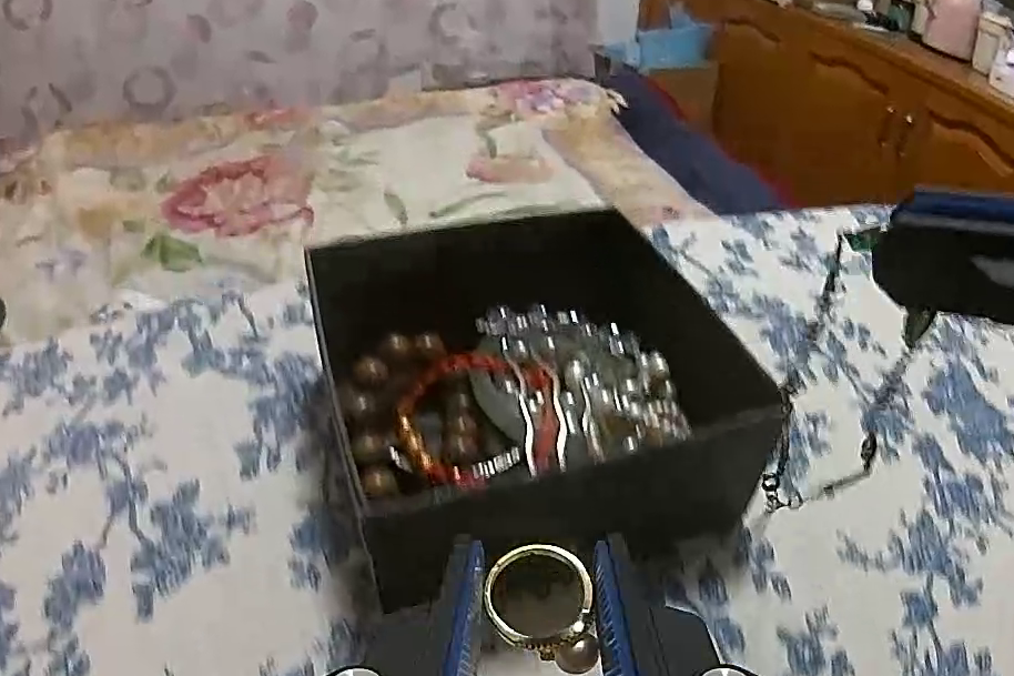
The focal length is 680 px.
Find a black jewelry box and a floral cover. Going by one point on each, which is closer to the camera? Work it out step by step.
Black jewelry box: at (439, 279), depth ≈ 26.3 cm
Floral cover: at (94, 530), depth ≈ 20.2 cm
Comparison: 20.2 < 26.3
Closer to the camera: floral cover
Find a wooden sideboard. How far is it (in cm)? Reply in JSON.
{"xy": [840, 113], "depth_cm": 144.9}
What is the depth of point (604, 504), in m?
0.186
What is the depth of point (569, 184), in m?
1.049
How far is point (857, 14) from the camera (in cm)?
144.1
